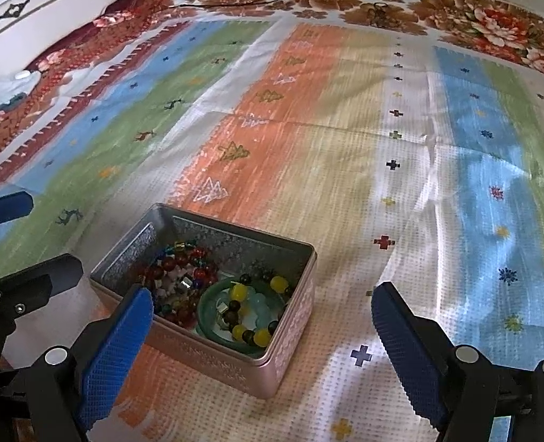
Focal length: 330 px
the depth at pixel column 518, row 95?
475 millimeters.
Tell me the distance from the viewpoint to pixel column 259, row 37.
629 millimeters.
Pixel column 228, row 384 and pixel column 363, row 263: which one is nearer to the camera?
Pixel column 228, row 384.
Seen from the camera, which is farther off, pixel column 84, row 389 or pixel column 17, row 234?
Pixel column 17, row 234.
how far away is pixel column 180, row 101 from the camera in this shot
481 millimeters.
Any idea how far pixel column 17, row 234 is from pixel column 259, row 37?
595 millimeters.
